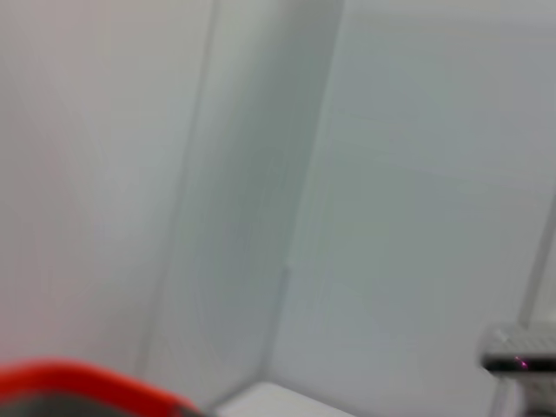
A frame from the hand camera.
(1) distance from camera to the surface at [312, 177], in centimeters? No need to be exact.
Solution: 90 centimeters.
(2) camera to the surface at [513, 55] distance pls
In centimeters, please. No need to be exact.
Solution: 78 centimeters.
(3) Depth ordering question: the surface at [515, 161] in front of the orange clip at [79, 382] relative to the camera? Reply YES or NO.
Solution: NO.
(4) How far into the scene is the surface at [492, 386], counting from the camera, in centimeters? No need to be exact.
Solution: 80 centimeters.
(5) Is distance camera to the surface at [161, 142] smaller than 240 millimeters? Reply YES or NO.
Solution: NO.
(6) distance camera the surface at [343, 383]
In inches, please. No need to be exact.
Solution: 35 inches.
